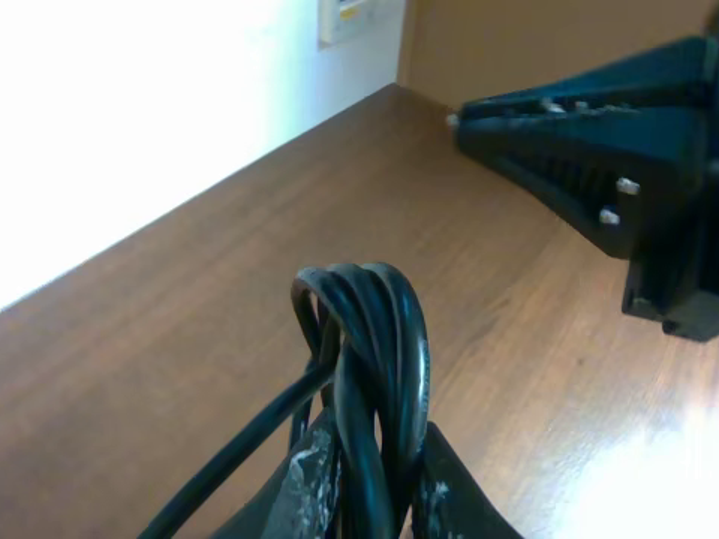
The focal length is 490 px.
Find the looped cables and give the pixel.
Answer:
(364, 337)

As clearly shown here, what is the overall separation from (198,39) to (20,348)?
0.376 metres

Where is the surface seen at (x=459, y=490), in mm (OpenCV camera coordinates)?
(13, 30, 64)

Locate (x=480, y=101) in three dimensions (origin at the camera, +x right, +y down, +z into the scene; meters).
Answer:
(0.044, -0.061, 0.173)

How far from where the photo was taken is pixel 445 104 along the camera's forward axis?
92.3 centimetres

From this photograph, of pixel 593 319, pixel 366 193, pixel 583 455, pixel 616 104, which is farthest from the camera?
pixel 366 193

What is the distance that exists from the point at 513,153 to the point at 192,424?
1.302 ft

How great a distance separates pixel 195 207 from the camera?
0.660 metres

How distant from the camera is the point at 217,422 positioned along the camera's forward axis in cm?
45.7

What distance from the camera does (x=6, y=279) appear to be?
0.516m

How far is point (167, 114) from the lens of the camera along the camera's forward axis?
0.575 metres

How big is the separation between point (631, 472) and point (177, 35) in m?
0.647

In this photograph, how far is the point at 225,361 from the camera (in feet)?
1.651

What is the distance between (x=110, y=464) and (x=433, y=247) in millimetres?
428

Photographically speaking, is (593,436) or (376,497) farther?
(593,436)

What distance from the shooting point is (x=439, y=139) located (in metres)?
0.832

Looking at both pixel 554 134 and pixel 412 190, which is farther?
pixel 412 190

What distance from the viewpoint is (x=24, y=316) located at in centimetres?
52.3
